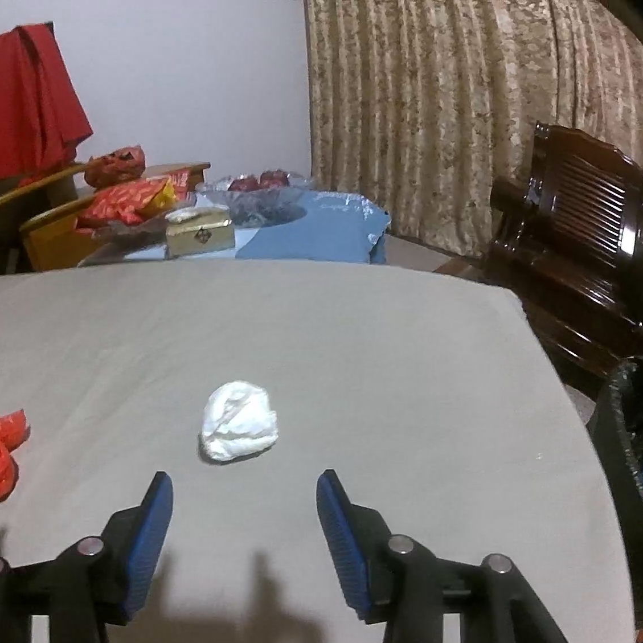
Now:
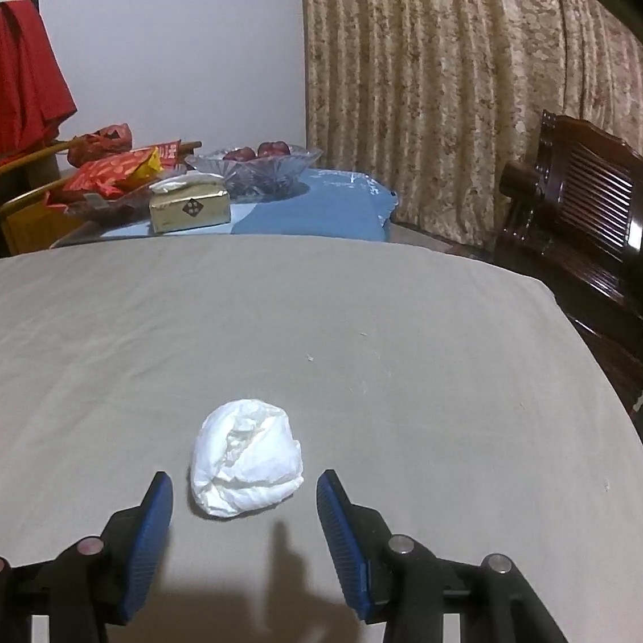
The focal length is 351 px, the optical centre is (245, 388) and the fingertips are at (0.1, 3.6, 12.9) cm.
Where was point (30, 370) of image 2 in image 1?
[67, 379]
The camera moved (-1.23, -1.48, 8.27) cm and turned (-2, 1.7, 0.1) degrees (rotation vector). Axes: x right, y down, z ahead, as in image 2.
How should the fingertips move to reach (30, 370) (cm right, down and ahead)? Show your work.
In image 1: (67, 379)
Lens distortion: too large to triangulate
Estimated depth ~ 27.7 cm
Right of the camera ~ -19.7 cm
Down from the camera ~ -1.6 cm
From the fingertips = (right, down, depth) - fingertips = (-19.7, -1.6, 27.7) - (0.1, 3.6, 12.9) = (-19.8, -5.2, 14.8) cm
Is that point where the fingertips would close? no
